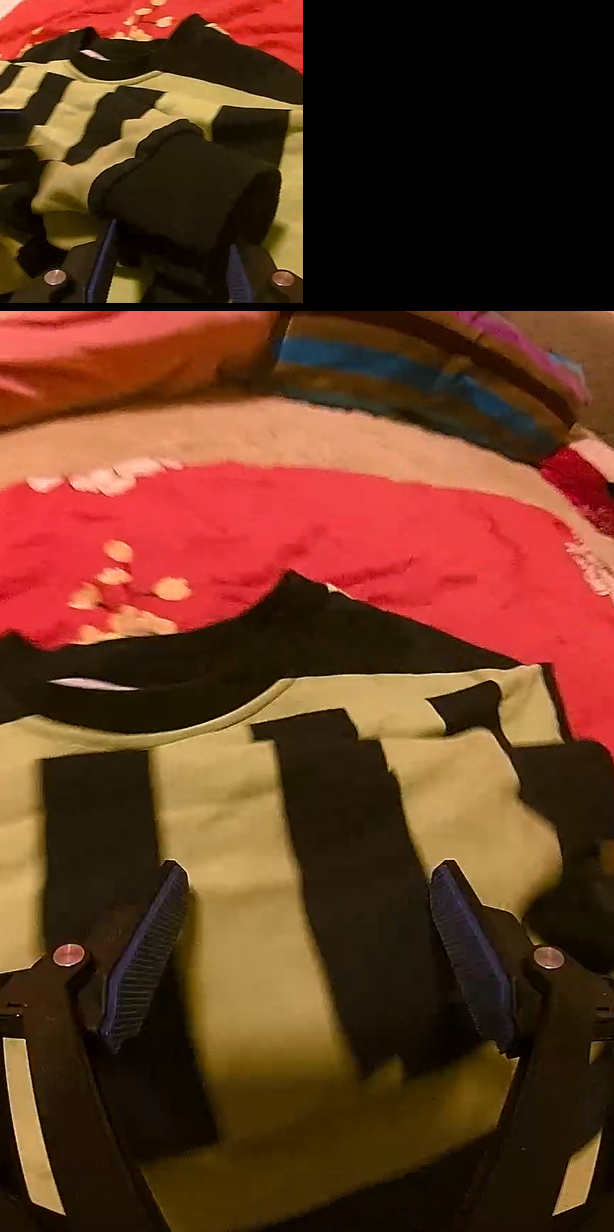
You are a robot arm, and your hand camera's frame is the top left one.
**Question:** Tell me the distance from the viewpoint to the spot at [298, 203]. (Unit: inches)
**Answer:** 5.0 inches

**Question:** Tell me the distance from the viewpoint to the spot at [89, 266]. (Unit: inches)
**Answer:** 3.4 inches

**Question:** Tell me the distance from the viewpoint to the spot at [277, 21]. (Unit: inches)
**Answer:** 8.3 inches

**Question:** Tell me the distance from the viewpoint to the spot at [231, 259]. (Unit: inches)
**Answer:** 3.7 inches

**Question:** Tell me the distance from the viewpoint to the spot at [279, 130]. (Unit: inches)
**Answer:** 5.9 inches

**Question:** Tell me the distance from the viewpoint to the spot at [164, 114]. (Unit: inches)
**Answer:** 6.9 inches

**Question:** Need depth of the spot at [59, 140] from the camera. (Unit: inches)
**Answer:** 7.8 inches

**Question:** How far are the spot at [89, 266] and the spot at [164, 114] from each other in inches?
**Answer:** 4.3 inches

